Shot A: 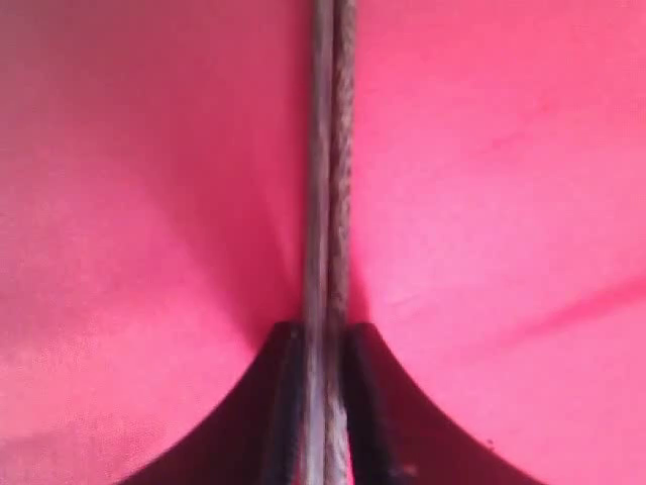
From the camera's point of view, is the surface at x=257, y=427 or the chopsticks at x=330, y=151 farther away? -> chopsticks at x=330, y=151
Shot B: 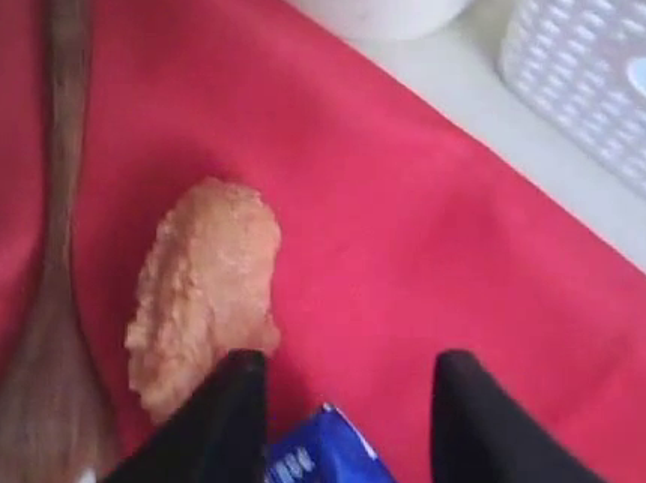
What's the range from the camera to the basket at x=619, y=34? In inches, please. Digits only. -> 7.3
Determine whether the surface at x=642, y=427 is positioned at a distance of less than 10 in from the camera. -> yes
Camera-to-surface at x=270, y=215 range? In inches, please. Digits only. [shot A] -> 4.3
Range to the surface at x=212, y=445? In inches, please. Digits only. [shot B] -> 3.5
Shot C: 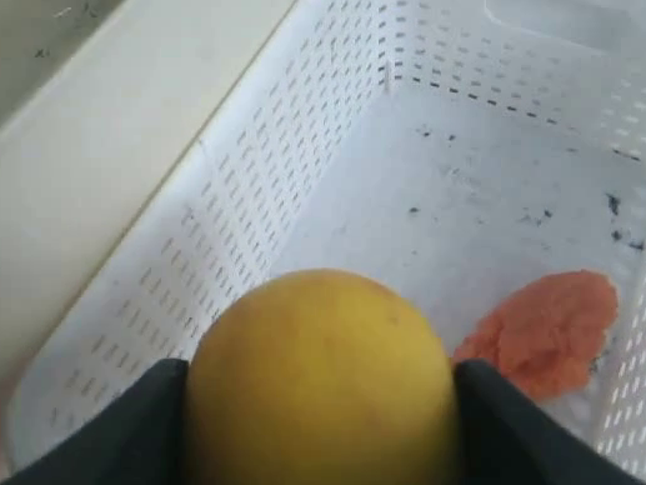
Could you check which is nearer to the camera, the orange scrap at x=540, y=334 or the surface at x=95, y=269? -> surface at x=95, y=269
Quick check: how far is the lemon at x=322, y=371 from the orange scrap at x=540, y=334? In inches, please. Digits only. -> 4.8
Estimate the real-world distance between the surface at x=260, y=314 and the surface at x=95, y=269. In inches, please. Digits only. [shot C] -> 2.6
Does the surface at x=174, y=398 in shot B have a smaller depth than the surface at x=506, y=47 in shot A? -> no
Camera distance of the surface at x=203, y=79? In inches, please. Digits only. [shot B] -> 9.5
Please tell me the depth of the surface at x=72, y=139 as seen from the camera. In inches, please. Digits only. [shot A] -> 4.2
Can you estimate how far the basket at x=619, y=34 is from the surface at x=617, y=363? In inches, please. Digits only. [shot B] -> 3.8
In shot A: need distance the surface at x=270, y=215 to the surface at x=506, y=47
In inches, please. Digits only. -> 2.5
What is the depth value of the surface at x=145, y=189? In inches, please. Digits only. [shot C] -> 6.1
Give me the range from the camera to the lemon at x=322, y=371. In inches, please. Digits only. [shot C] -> 3.6
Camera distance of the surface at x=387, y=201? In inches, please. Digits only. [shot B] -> 9.2
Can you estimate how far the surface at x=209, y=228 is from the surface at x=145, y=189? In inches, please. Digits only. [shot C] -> 1.2
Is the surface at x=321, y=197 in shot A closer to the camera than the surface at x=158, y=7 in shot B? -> yes
